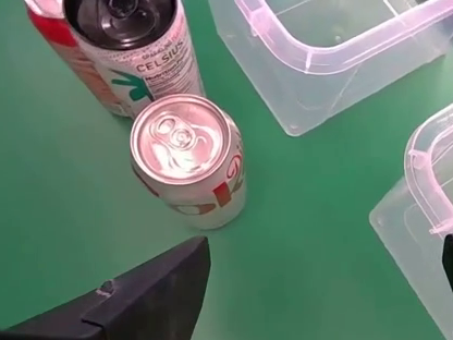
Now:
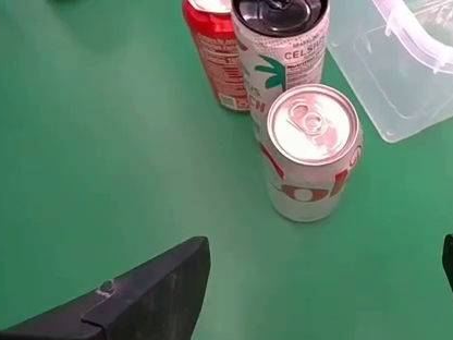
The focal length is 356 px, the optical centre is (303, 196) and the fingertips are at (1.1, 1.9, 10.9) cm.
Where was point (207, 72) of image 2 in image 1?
[81, 78]
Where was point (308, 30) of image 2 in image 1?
[157, 38]
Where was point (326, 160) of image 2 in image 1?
[198, 177]
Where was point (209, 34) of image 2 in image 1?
[63, 41]
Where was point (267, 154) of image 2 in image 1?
[139, 174]
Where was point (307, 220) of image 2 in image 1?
[212, 227]
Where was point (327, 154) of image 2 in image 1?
[199, 169]
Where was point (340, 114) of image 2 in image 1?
[211, 124]
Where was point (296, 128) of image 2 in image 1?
[164, 144]
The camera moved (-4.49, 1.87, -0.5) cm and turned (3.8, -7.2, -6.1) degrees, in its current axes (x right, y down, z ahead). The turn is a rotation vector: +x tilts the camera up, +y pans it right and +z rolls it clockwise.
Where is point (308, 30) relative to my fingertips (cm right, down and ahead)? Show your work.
Same point in image 1: (157, 38)
Lens distortion: small
Without the rotation = (157, 38) rotated by (-3.8, 7.2, 6.1) degrees = (225, 60)
Disparity in x = 225 − 308 = -83 px
Pixels from centre = 225 − 303 = -78 px
Depth = (focal length × move right − pixels from centre × move ahead) ÷ disparity = (356 × (-4.49) − (-78) × (-0.5)) ÷ (-83) = (-1598.44 − 39) ÷ (-83) = -1637.44 ÷ (-83) = 19.7 cm
Right of the camera = (x − centre x) × depth ÷ focal length = (308 − 303) × 19.7 ÷ 356 = 0.3 cm
Down from the camera = (y − centre y) × depth ÷ focal length = (30 − 196) × 19.7 ÷ 356 = -9.2 cm
Offset = (right, down, depth) − fingertips = (0.3, -9.2, 19.7) − (1.1, 1.9, 10.9) = (-0.8, -11.1, 8.8) cm
Between the fingers? no
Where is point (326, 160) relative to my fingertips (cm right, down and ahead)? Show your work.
Same point in image 1: (198, 177)
Lens distortion: small
Without the rotation = (198, 177) rotated by (-3.8, 7.2, 6.1) degrees = (247, 192)
Disparity in x = 247 − 326 = -79 px
Pixels from centre = 247 − 303 = -56 px
Depth = (focal length × move right − pixels from centre × move ahead) ÷ disparity = (356 × (-4.49) − (-56) × (-0.5)) ÷ (-79) = (-1598.44 − 28) ÷ (-79) = -1626.44 ÷ (-79) = 20.6 cm
Right of the camera = (x − centre x) × depth ÷ focal length = (326 − 303) × 20.6 ÷ 356 = 1.3 cm
Down from the camera = (y − centre y) × depth ÷ focal length = (160 − 196) × 20.6 ÷ 356 = -2.1 cm
Offset = (right, down, depth) − fingertips = (1.3, -2.1, 20.6) − (1.1, 1.9, 10.9) = (0.2, -4.0, 9.7) cm
Between the fingers? no
